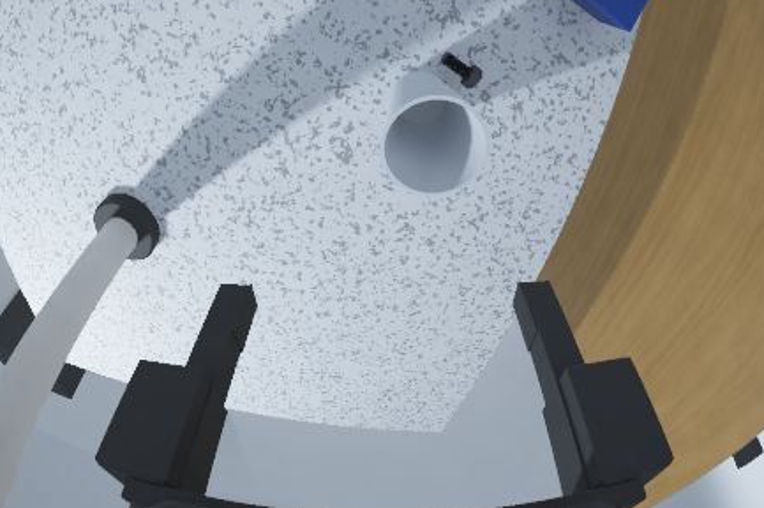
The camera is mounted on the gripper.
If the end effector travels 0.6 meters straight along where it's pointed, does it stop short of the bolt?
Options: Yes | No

No

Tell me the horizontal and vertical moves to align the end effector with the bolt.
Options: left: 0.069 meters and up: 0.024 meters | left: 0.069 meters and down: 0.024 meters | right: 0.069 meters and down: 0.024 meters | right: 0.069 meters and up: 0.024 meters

right: 0.069 meters and up: 0.024 meters

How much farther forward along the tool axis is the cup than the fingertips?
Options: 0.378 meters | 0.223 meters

0.223 meters

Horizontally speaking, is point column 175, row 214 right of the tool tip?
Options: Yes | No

No

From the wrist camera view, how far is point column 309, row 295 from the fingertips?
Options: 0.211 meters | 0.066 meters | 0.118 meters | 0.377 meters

0.377 meters

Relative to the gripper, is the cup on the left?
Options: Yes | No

No

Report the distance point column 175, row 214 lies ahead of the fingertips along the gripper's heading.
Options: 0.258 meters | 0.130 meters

0.258 meters

